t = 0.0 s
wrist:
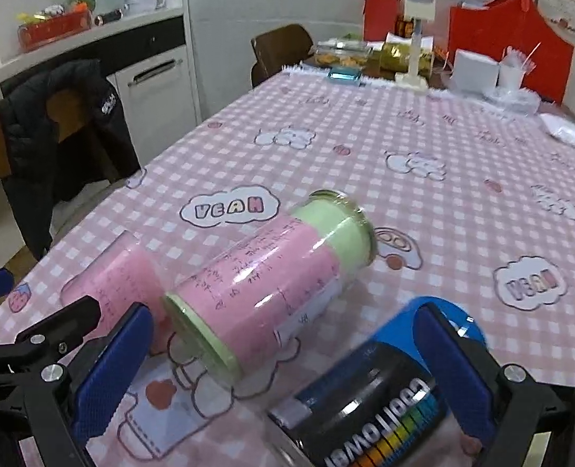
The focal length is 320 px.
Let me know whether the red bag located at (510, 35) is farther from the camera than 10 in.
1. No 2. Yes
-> 2
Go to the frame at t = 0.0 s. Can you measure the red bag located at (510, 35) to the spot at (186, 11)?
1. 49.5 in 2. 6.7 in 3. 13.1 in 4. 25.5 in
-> 1
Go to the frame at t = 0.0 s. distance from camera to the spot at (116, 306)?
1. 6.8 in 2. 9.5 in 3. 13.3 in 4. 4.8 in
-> 1
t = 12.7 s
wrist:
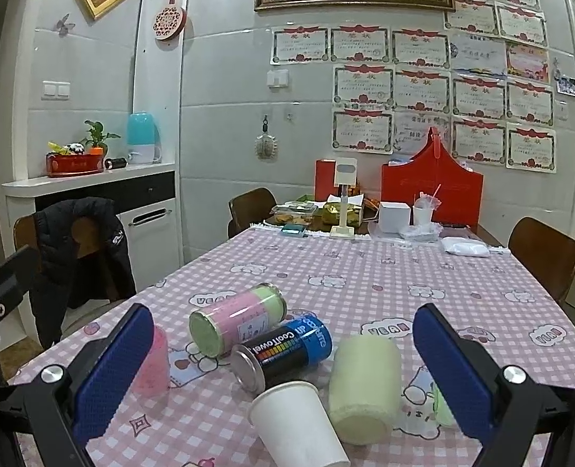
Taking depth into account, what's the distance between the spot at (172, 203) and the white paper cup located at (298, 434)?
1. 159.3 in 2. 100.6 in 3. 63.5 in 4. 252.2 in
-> 3
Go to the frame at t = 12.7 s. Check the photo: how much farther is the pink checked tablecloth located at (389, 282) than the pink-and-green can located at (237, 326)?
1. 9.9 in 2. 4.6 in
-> 1
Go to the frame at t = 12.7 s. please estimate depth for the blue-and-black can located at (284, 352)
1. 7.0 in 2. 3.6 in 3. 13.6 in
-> 3
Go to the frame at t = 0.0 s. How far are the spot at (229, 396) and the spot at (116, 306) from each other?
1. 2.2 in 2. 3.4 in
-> 2
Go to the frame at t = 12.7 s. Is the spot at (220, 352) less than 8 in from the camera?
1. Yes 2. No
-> 2
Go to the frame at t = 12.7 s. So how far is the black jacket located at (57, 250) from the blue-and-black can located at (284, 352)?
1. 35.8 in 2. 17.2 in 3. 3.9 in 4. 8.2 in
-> 1
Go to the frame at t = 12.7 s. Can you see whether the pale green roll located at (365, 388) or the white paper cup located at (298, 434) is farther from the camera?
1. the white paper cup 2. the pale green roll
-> 2
